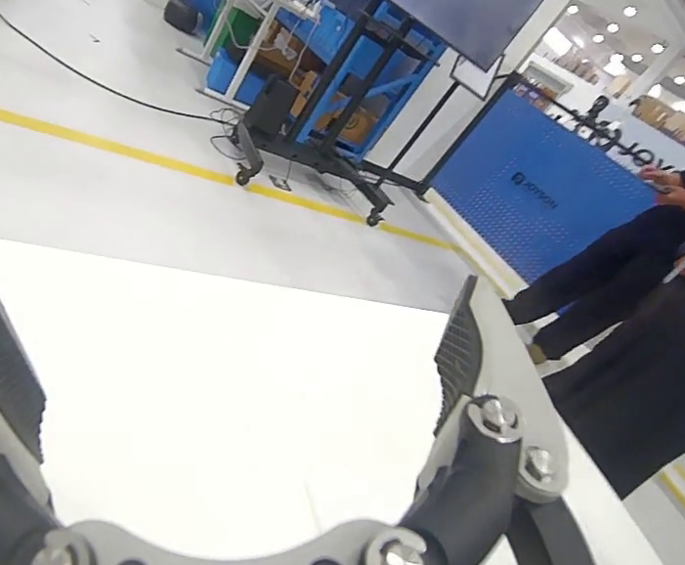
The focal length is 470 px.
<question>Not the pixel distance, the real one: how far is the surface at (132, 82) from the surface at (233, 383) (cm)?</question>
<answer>Around 265.5 cm.</answer>
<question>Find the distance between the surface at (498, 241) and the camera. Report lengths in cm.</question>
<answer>The depth is 355.3 cm.</answer>
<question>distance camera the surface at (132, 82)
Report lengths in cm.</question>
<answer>Roughly 248.1 cm from the viewpoint.</answer>
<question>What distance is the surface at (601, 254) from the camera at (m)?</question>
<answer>The depth is 2.324 m.</answer>
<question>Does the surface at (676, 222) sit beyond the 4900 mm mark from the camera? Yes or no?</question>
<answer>no</answer>
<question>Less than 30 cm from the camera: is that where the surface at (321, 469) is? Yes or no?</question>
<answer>no</answer>
